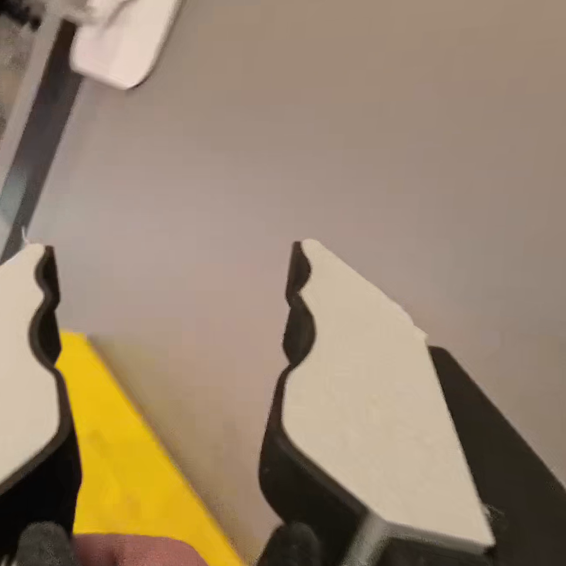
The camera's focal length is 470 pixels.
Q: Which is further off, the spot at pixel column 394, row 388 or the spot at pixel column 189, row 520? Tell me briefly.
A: The spot at pixel column 189, row 520 is deeper.
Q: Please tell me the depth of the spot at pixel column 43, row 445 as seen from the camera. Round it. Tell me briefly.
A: Depth: 6 centimeters.
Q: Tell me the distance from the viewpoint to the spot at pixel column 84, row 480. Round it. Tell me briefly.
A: Its depth is about 23 centimeters.
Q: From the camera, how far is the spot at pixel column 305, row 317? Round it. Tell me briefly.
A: 10 centimeters.
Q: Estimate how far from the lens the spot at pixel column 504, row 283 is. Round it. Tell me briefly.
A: Its depth is about 21 centimeters.
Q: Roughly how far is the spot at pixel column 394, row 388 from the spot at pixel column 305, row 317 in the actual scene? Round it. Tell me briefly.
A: Estimated: 2 centimeters.
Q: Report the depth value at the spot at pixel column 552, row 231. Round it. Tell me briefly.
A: Around 21 centimeters.
